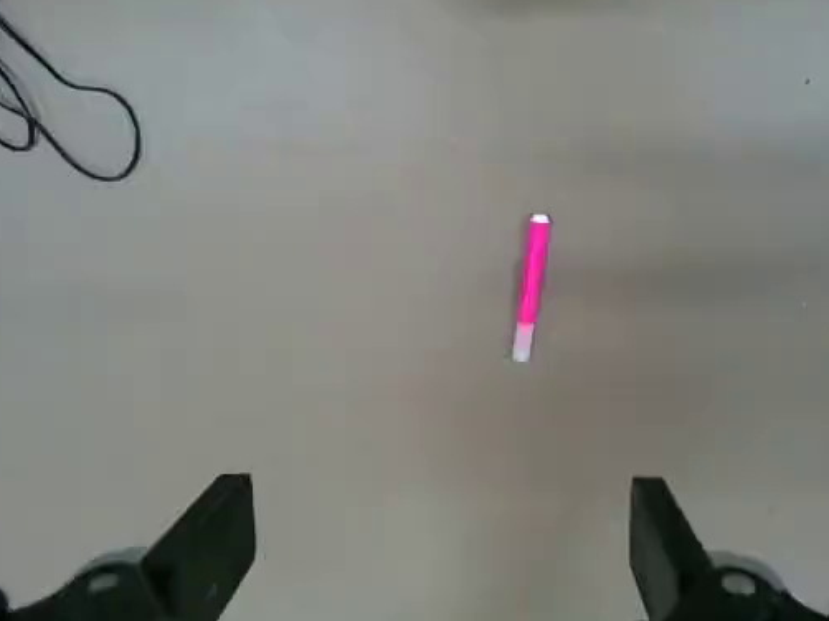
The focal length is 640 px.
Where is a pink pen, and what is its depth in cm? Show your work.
Location: (532, 286)
Edges: (519, 360), (541, 215)
Size in the image = √((541 - 519)² + (360 - 215)²) = 147 px
Actual size ≈ 13.3 cm
Depth = focal length × actual size / size in the image = 640 × 13.3 / 147 = 57.9 cm
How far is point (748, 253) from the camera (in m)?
0.565
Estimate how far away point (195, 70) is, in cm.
52.7
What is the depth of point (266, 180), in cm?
55.0
